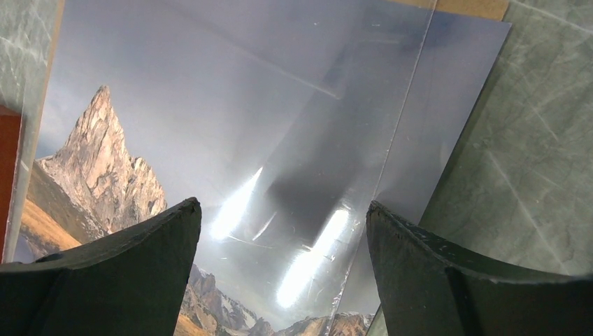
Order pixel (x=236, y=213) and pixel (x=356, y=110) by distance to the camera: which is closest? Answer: Pixel (x=356, y=110)
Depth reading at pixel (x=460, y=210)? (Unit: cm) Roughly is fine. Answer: Approx. 14 centimeters
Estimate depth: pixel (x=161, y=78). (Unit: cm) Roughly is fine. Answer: Approx. 20 centimeters
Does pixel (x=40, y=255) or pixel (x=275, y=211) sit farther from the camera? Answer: Pixel (x=40, y=255)
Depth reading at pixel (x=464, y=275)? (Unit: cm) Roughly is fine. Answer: Approx. 6 centimeters
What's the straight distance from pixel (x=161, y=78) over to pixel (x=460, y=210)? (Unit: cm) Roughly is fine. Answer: Approx. 20 centimeters
